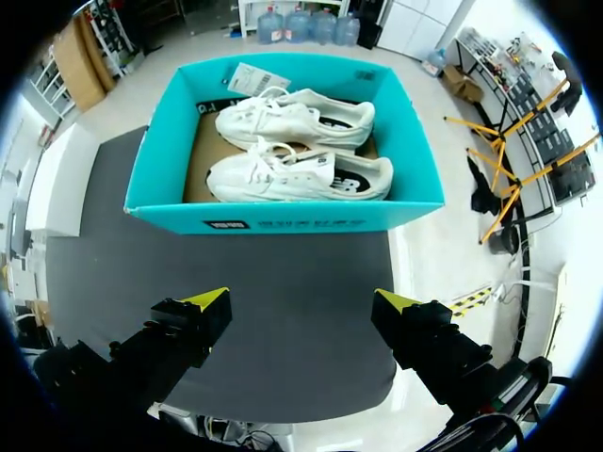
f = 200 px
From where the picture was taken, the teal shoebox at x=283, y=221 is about 254 millimetres away.
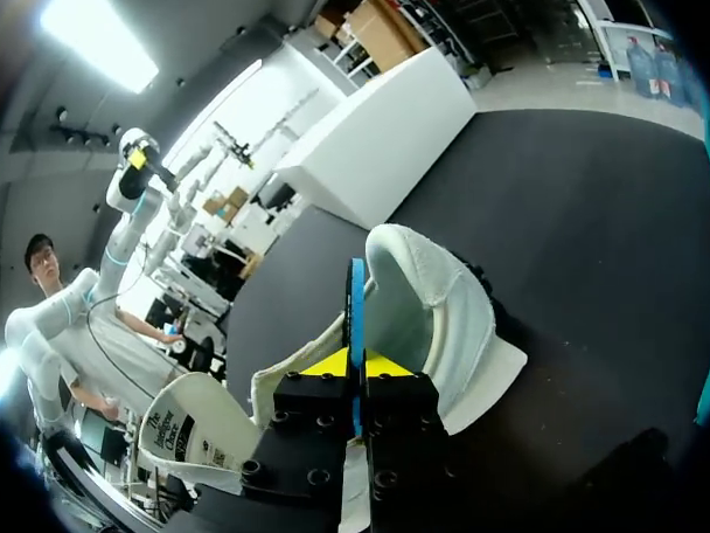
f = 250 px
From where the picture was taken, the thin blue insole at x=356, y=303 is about 113 millimetres away.
